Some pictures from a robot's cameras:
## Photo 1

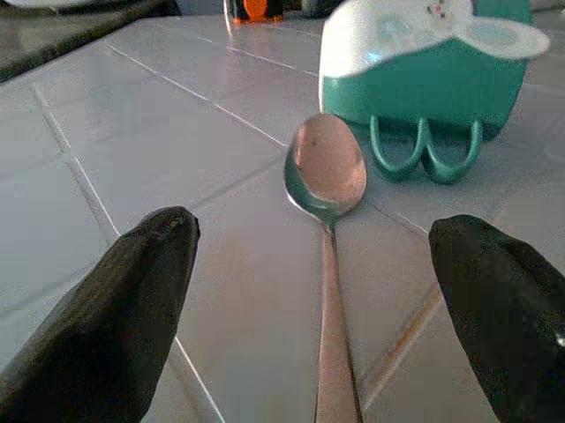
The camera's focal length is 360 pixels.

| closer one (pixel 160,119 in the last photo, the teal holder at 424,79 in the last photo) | the teal holder at 424,79 in the last photo |
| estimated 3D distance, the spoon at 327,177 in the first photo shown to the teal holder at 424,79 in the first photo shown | 68 millimetres |
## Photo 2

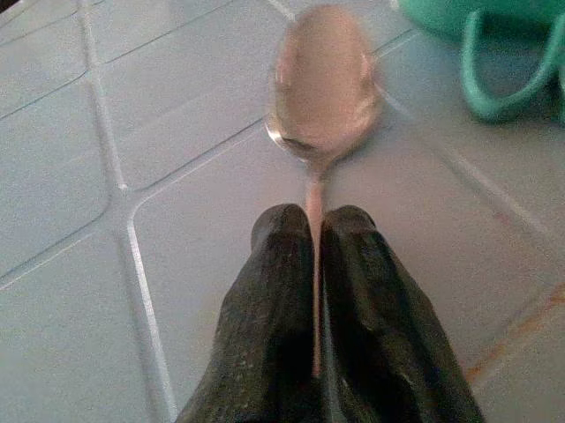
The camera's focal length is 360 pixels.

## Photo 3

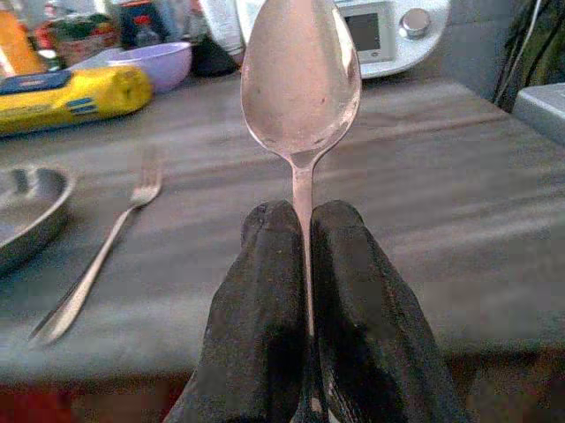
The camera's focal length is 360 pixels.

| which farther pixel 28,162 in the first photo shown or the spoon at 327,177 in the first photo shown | pixel 28,162 in the first photo shown |
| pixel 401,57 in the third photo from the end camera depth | 172 millimetres |
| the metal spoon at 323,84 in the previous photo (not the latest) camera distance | 126 millimetres |
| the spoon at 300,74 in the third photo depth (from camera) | 121 millimetres |
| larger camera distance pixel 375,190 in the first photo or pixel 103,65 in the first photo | pixel 103,65 in the first photo |
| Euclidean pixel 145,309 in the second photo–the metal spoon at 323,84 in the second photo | 94 millimetres |
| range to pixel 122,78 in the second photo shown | 181 millimetres |
